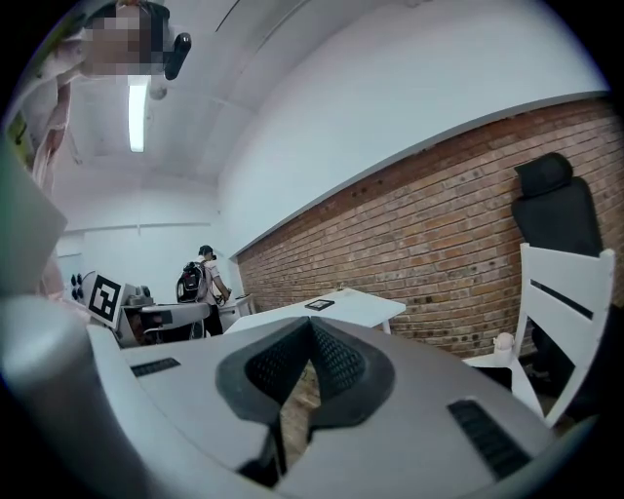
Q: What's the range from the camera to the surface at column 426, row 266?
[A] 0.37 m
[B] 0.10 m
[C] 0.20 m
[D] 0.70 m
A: [D] 0.70 m
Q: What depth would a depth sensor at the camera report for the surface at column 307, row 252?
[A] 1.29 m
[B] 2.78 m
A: [A] 1.29 m
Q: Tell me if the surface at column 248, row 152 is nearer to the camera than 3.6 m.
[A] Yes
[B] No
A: [A] Yes
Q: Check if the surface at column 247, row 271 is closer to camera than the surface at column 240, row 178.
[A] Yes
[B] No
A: [B] No
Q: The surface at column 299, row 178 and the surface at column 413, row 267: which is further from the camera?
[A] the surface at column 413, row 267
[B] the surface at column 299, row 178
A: [B] the surface at column 299, row 178
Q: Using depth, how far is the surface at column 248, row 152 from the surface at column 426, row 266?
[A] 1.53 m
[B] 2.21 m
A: [B] 2.21 m
